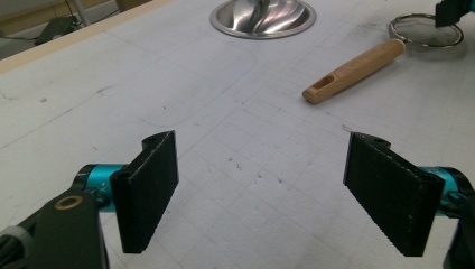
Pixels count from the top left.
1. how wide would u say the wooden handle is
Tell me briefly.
1.9cm, roughly.
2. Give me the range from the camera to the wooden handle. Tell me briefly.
Maybe 22.5cm.
